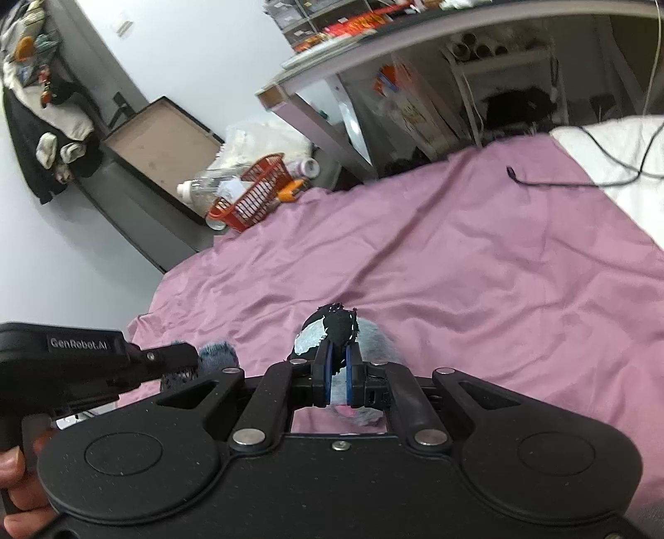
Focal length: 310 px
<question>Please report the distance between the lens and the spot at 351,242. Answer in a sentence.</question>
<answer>The estimated depth of the spot at 351,242 from the camera is 419 millimeters.</answer>
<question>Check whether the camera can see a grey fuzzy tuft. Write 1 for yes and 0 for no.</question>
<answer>1</answer>
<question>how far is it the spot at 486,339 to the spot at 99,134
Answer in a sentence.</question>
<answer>The vector from the spot at 486,339 to the spot at 99,134 has a length of 1503 millimeters.</answer>
